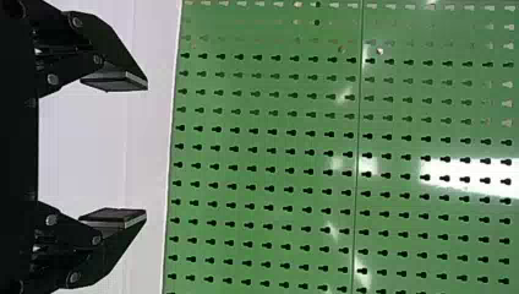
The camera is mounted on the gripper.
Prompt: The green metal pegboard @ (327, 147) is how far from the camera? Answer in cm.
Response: 68.9

